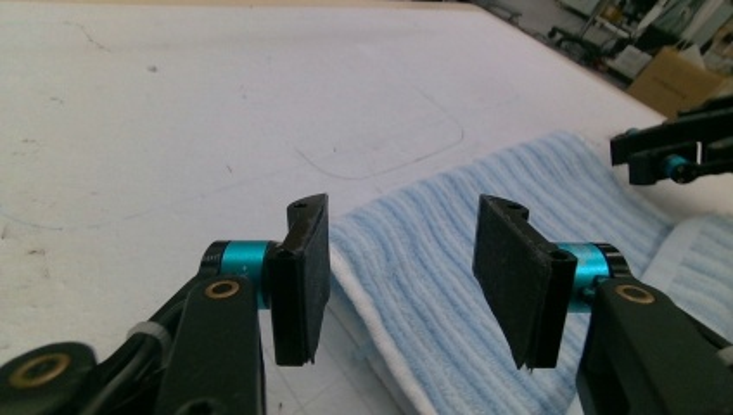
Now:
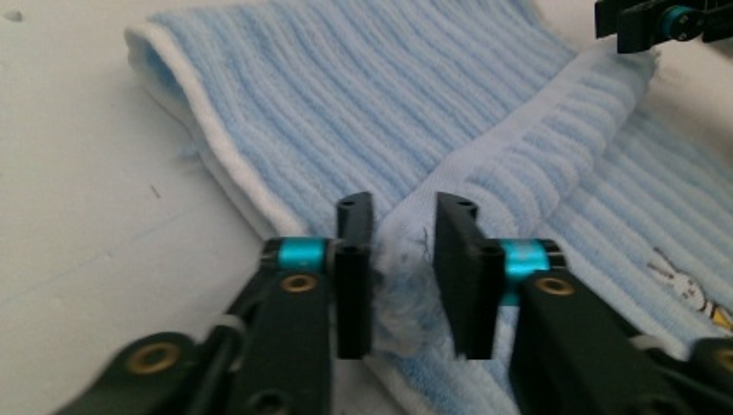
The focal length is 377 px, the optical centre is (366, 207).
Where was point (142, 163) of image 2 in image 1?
[221, 153]
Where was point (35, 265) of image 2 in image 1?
[162, 197]
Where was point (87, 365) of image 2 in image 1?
[189, 248]
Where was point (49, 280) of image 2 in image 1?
[169, 205]
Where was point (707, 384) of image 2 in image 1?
on the gripper
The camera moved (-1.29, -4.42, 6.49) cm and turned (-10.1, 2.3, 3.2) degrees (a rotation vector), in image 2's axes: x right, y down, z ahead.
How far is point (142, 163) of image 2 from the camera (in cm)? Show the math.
Same point in image 1: (221, 153)
Lens distortion: small
Corrected for the turn = (221, 153) rotated by (10.1, -2.3, -3.2) degrees = (192, 90)
Disparity in y = 90 - 163 = -73 px
Pixels from centre = 90 - 207 = -117 px
Depth = (focal length × move down - pixels from centre × move ahead) / disparity = (377 × (-4.42) - (-117) × 6.49) / (-73) = (-1666.34 - (-759.33)) / (-73) = -907.01 / (-73) = 12.4 cm
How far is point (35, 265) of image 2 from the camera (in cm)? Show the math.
Same point in image 1: (162, 197)
Lens distortion: small
Corrected for the turn = (162, 197) rotated by (10.1, -2.3, -3.2) degrees = (136, 141)
Disparity in y = 141 - 265 = -124 px
Pixels from centre = 141 - 207 = -66 px
Depth = (focal length × move down - pixels from centre × move ahead) / disparity = (377 × (-4.42) - (-66) × 6.49) / (-124) = (-1666.34 - (-428.34)) / (-124) = -1238 / (-124) = 10.0 cm
